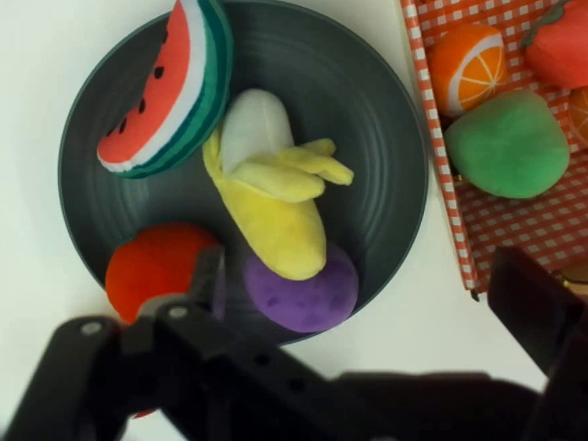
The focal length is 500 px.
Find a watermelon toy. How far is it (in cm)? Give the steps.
Location: (165, 127)
Edges: (134, 177), (224, 11)
Span in the image = √((224 − 134)² + (177 − 11)²) = 189 px
True span ≈ 11.9 cm
Depth = focal length × true span ÷ span in the image = 500 × 11.9 ÷ 189 = 31.5 cm
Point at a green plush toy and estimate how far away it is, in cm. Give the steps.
Location: (508, 148)
Edges: (482, 103), (535, 195)
Span in the image = √((535 − 482)² + (195 − 103)²) = 106 px
True span ≈ 6.3 cm
Depth = focal length × true span ÷ span in the image = 500 × 6.3 ÷ 106 = 29.7 cm
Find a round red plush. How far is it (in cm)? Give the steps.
Location: (150, 269)
Edges: (107, 293), (211, 234)
Span in the image = √((211 − 107)² + (293 − 234)²) = 120 px
True span ≈ 8.0 cm
Depth = focal length × true span ÷ span in the image = 500 × 8.0 ÷ 120 = 33.3 cm
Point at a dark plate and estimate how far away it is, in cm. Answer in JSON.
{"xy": [303, 60], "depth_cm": 33.5}
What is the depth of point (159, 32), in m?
0.305
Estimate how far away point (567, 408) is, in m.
0.077
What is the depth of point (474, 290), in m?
0.304
